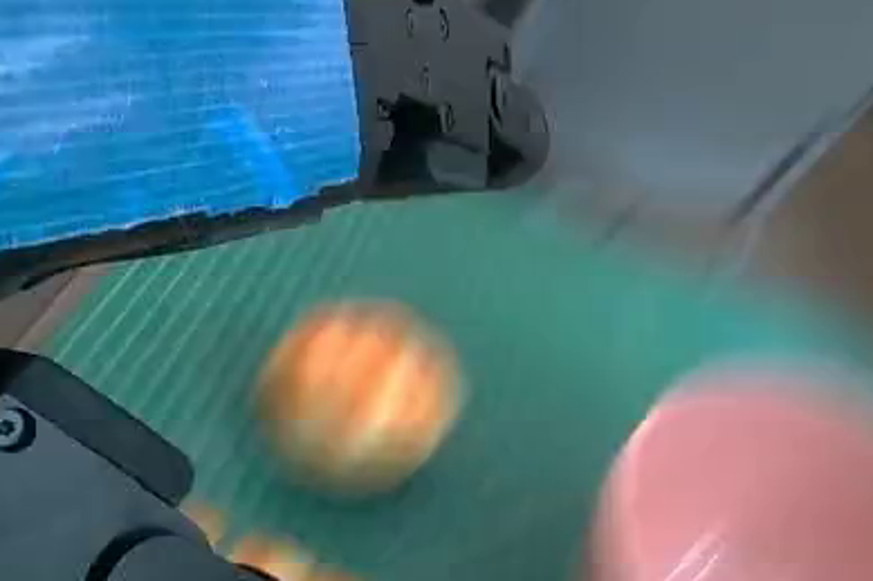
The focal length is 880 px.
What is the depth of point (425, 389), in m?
0.336
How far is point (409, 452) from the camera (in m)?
0.332
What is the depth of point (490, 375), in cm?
39.6
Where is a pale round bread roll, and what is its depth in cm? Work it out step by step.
Pixel: (360, 386)
Opposite edges: (293, 328), (426, 461)
Apparent size = sqrt((426 - 293)^2 + (461 - 328)^2) = 188 px
True size: about 7.2 cm
Depth = focal length * true size / apparent size = 880 * 7.2 / 188 = 33.7 cm
